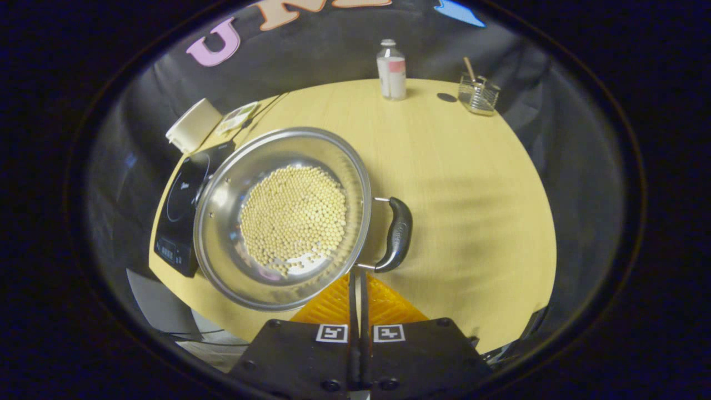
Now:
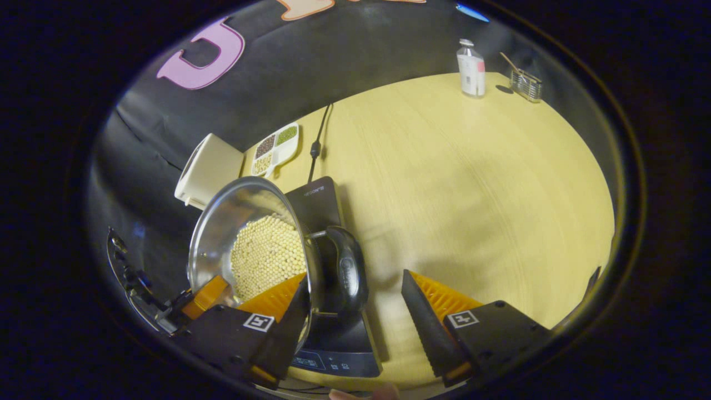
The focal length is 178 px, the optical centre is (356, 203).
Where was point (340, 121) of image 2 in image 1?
[281, 107]
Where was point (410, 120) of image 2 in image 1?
[313, 112]
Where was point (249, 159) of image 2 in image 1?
[222, 120]
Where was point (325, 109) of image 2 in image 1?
[280, 95]
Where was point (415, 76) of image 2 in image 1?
[364, 79]
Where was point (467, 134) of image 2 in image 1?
[340, 127]
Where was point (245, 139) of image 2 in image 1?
[229, 106]
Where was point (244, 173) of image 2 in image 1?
[214, 129]
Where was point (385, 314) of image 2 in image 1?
hidden
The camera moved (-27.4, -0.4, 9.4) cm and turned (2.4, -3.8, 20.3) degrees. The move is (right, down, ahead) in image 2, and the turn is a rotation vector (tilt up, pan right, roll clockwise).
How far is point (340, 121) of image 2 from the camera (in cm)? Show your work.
Same point in image 1: (281, 107)
Lens distortion: too large to triangulate
Estimated depth ≈ 38.3 cm
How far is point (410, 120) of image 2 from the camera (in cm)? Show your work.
Same point in image 1: (313, 112)
Lens distortion: too large to triangulate
Estimated depth ≈ 31.4 cm
